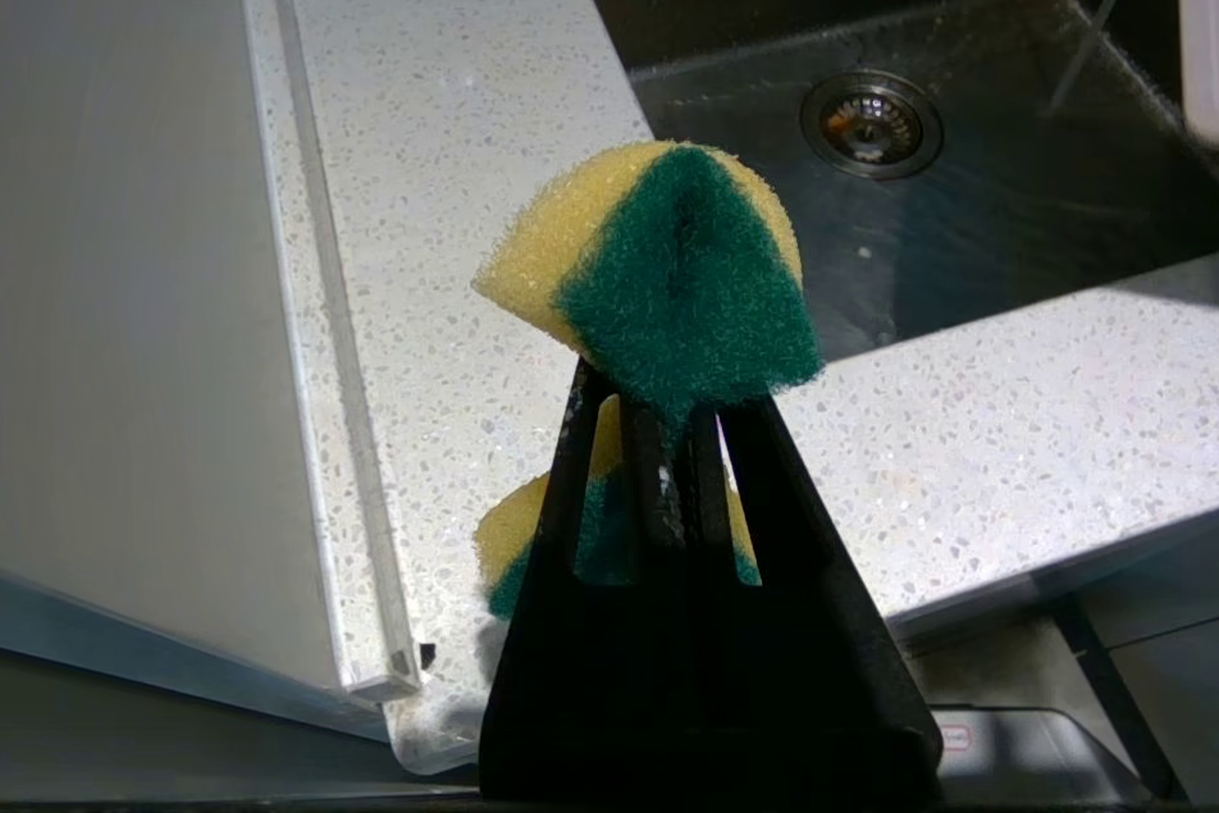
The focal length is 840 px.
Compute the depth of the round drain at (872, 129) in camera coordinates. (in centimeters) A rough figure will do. 70 centimeters
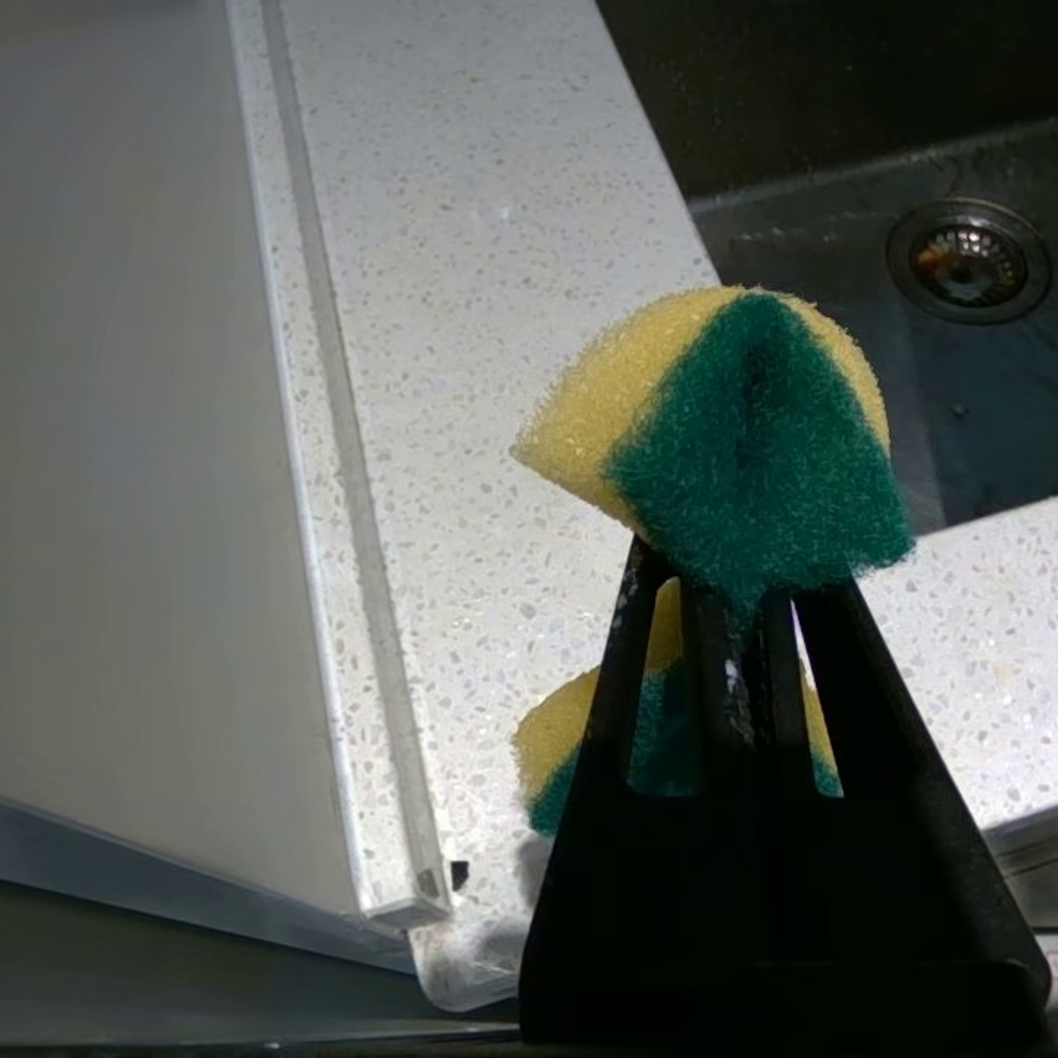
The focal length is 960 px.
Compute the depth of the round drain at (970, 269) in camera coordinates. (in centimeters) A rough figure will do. 69 centimeters
